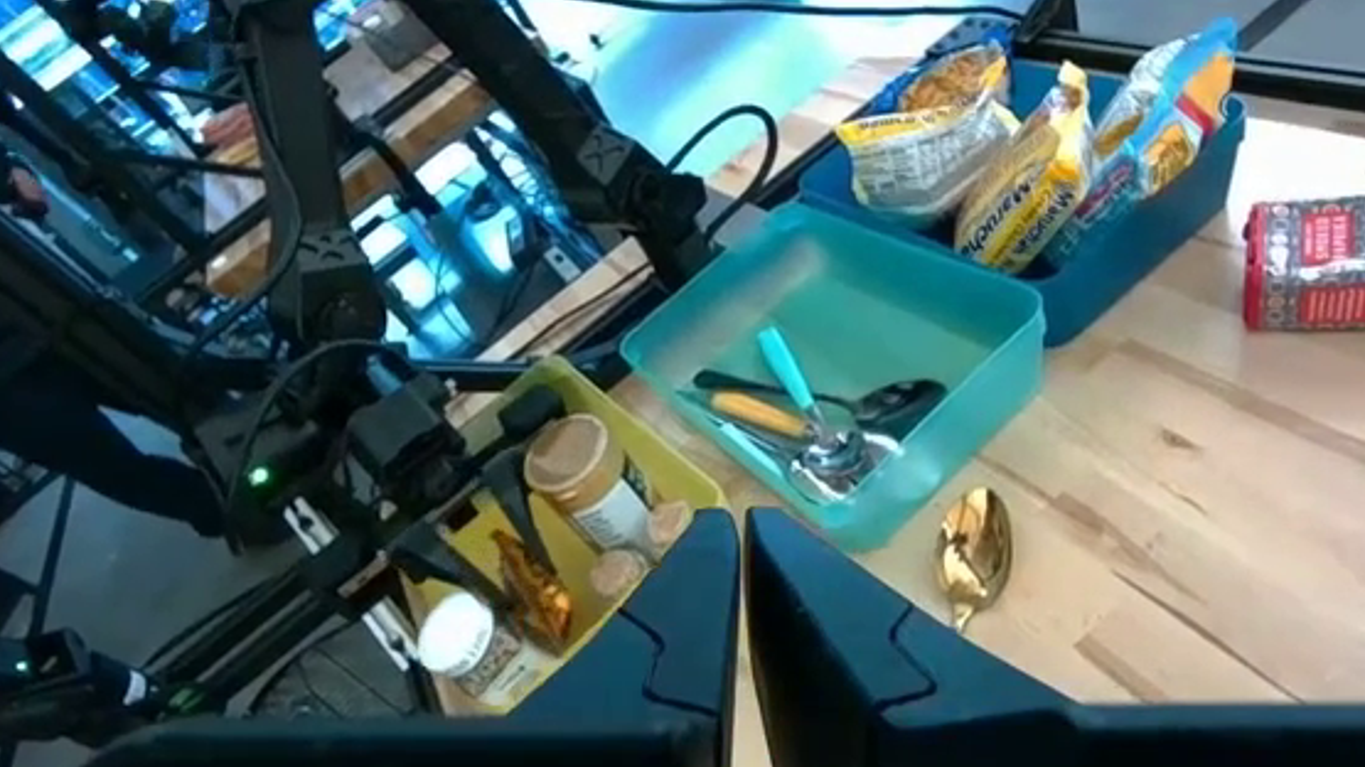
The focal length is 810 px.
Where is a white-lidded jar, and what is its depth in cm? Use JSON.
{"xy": [475, 652], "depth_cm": 43.0}
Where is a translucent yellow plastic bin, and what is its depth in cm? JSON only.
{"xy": [677, 483], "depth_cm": 52.1}
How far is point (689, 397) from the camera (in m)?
0.641
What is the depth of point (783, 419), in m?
0.566
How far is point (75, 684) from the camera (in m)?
0.610
